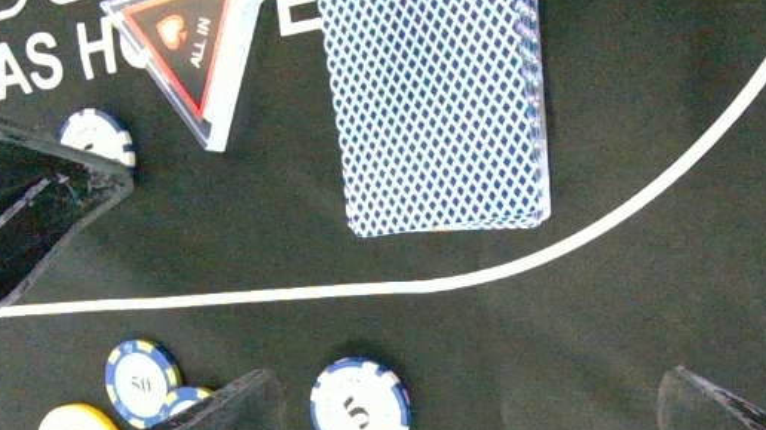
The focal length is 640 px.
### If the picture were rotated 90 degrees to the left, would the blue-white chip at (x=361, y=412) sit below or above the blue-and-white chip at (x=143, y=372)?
above

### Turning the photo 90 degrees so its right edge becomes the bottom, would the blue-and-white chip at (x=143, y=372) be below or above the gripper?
above

